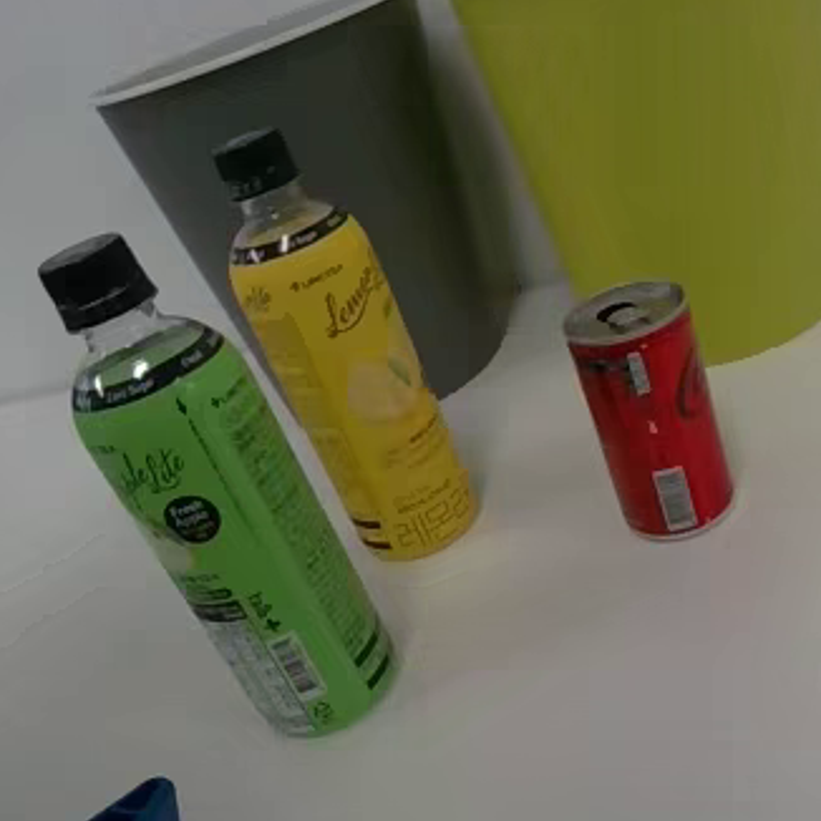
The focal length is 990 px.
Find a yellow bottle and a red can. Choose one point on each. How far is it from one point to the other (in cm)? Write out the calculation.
Yellow bottle: pixel (316, 293), depth ≈ 41.8 cm
Red can: pixel (638, 366), depth ≈ 39.3 cm
Gap across the image ≈ 13.8 cm
Depth gap = 41.8 - 39.3 = 2.5 cm
Total distance = √(gap across the image² + depth gap²) = √(13.8² + 2.5²) = 14.0 cm
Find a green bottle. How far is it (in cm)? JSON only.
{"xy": [177, 426], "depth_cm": 32.9}
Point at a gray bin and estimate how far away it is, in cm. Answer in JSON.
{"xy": [358, 109], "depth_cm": 53.0}
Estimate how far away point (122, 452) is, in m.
0.330
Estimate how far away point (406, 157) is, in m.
0.562
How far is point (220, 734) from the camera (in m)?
0.433
